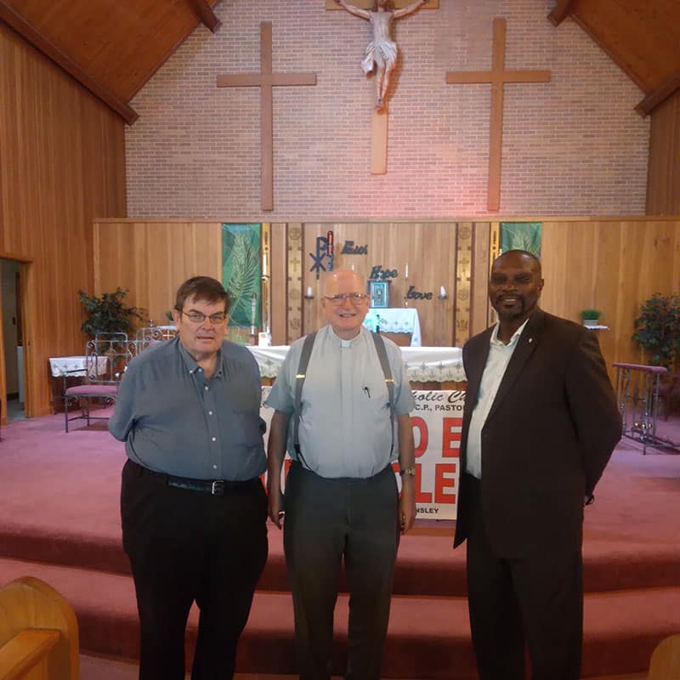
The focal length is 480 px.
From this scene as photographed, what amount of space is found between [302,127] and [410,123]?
1.82m

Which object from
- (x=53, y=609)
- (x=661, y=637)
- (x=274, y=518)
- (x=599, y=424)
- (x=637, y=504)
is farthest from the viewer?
(x=637, y=504)

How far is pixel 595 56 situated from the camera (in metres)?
7.81

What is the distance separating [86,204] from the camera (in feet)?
23.6

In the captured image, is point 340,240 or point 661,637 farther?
point 340,240

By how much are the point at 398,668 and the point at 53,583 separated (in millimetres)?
1757

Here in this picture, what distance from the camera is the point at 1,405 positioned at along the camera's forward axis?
5137 mm

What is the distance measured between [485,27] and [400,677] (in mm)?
9006

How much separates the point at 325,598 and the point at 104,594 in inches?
53.4

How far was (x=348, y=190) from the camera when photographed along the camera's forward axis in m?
8.17

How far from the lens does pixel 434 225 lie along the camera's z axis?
7352mm

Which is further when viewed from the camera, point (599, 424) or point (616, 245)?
point (616, 245)

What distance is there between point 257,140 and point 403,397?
7.62 metres

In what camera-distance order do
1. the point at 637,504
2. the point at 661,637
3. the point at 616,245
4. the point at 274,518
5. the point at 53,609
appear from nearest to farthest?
1. the point at 53,609
2. the point at 274,518
3. the point at 661,637
4. the point at 637,504
5. the point at 616,245

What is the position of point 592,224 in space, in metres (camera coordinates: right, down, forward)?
(3.72, -1.69, 7.07)

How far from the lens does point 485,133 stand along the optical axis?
8.01 metres

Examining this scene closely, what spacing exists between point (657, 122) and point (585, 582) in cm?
795

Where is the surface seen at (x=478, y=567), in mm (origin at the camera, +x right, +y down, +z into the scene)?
(467, 768, 1623)

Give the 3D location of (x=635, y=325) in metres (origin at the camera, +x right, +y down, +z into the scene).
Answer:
(4.36, -0.21, 7.09)

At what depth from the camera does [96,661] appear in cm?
218

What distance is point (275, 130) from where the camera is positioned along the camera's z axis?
26.8 ft

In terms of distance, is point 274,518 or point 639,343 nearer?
point 274,518

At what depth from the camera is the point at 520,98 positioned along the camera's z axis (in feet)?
26.0
